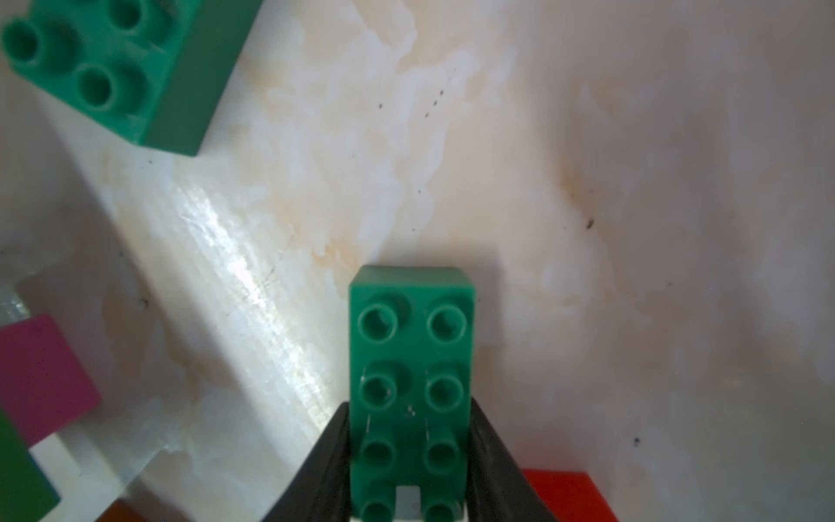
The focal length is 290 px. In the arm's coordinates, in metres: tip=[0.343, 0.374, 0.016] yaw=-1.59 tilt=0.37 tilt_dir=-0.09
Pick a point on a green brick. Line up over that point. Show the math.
Green brick: pixel (413, 307)
Where the gripper would land: (410, 420)
Gap right in the picture ≈ 0.000 m
Gap up in the picture ≈ 0.040 m
Picture right, in the arm's axes = (cos(yaw), sin(yaw)) = (cos(-1.59), sin(-1.59)) = (-0.019, -1.000)
Picture up, in the arm's axes = (-sin(yaw), cos(yaw)) = (1.000, -0.019)
Move = gap right × picture right + gap up × picture up = 0.000 × (-0.019, -1.000) + 0.040 × (1.000, -0.019) = (0.040, -0.001) m
Target = tip + move = (0.343, 0.374) + (0.040, -0.001) = (0.383, 0.373) m
Distance to move = √(0.040² + (-0.001)²) = 0.040 m
Lined up before the move (within 0.02 m)? 0.040 ≥ 0.02, so no
